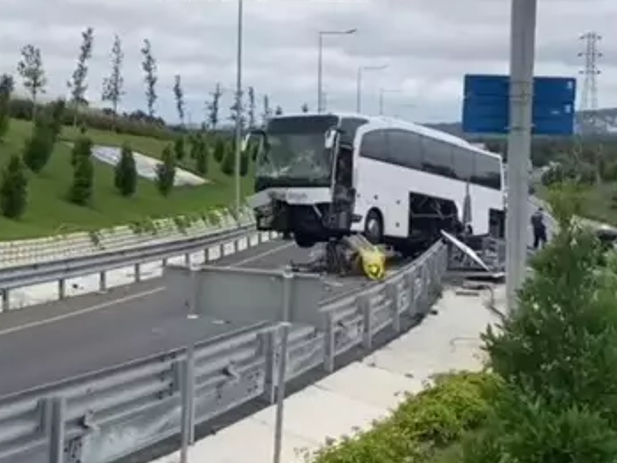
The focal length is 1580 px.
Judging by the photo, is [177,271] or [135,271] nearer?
[177,271]

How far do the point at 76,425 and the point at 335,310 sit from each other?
808 cm

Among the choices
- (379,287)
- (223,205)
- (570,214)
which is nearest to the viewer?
(570,214)

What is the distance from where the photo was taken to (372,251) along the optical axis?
35.8 meters

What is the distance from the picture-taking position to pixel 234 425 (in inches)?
520

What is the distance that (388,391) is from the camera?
55.7ft

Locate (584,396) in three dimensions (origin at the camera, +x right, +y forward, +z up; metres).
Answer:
(1.47, 8.37, -0.88)

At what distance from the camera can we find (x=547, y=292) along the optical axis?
872cm

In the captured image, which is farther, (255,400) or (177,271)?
(255,400)

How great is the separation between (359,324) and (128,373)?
928 cm

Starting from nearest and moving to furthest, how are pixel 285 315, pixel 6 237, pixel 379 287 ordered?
pixel 285 315
pixel 379 287
pixel 6 237

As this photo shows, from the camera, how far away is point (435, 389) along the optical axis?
1614 cm

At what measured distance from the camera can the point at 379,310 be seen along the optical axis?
2216 cm

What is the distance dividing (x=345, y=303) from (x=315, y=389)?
3.51m

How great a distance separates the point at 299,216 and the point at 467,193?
31.1 feet

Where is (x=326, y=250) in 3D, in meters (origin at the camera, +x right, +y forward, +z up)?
(0.45, 39.76, -0.47)

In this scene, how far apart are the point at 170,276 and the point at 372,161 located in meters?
27.8

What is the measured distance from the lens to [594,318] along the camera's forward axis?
852 centimetres

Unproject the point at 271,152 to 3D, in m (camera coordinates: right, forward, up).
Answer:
(-0.92, 38.98, 1.95)

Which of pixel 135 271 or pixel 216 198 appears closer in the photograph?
pixel 135 271

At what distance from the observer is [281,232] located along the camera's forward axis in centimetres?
3938

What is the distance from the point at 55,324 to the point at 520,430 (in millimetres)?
16796

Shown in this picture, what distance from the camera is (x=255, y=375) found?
14.2m
